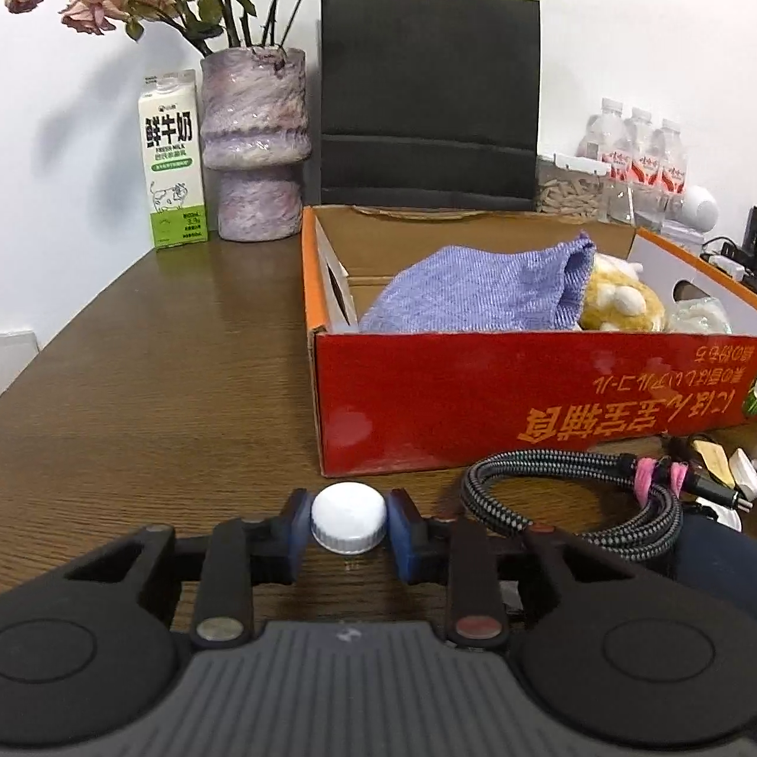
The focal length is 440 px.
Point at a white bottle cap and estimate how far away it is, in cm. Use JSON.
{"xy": [349, 517], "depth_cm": 15.0}
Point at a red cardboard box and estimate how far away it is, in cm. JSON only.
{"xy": [532, 404], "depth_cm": 17.5}
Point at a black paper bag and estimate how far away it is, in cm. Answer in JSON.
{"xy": [429, 102], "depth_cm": 42.0}
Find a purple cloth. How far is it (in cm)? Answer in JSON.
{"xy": [479, 288], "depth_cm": 24.9}
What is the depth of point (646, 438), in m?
0.203
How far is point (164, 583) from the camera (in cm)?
8.1
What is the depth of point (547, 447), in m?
0.194
